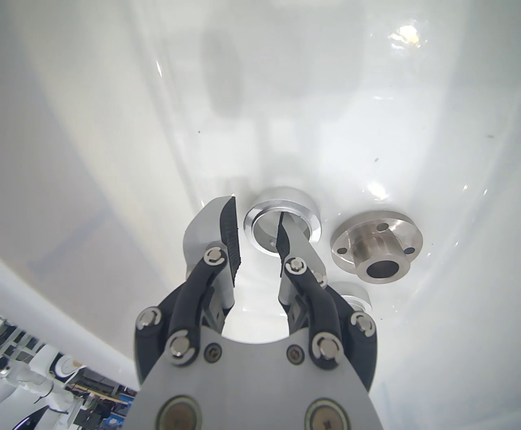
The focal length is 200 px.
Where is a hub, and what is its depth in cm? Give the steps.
Position in the image: (375, 248)
Edge pixels: (358, 276), (392, 211)
Size in the image = sqrt((392 - 358)**2 + (276 - 211)**2) = 73 px
True size ~ 4.5 cm
Depth = focal length * true size / size in the image = 200 * 4.5 / 73 = 12.3 cm
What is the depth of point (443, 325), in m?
0.189
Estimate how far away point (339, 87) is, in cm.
8.4
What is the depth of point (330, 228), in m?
0.133
